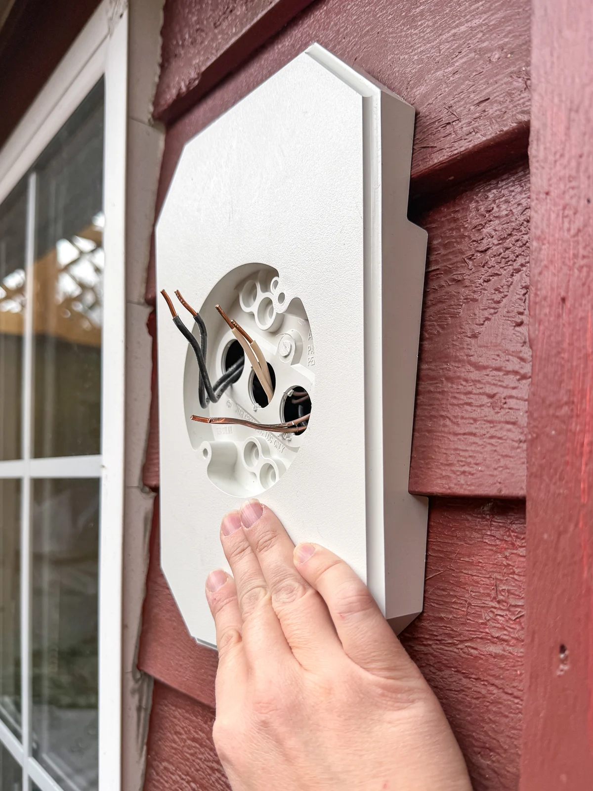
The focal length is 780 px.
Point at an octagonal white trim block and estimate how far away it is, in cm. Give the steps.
Pixel: (351, 296)
Opposite edges: (213, 642), (304, 54)
Size in the image = sqrt((304 - 213)^2 + (642 - 54)^2) = 595 px
Physical size ≈ 23.4 cm
Distance from the camera = focal length * physical size / size in the image = 780 * 23.4 / 595 = 30.7 cm
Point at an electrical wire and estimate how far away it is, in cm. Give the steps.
Pixel: (259, 427)
Opposite edges: (191, 417), (305, 427)
Size in the image = sqrt((305 - 191)^2 + (427 - 417)^2) = 114 px
Physical size ≈ 4.8 cm
Distance from the camera = focal length * physical size / size in the image = 780 * 4.8 / 114 = 32.8 cm
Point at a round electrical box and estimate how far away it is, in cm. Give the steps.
Pixel: (247, 395)
Opposite edges: (242, 495), (261, 264)
Size in the image = sqrt((261 - 242)^2 + (495 - 264)^2) = 232 px
Physical size ≈ 10.8 cm
Distance from the camera = focal length * physical size / size in the image = 780 * 10.8 / 232 = 36.3 cm
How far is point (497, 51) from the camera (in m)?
0.287
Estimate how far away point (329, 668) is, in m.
0.283
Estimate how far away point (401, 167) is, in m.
0.302
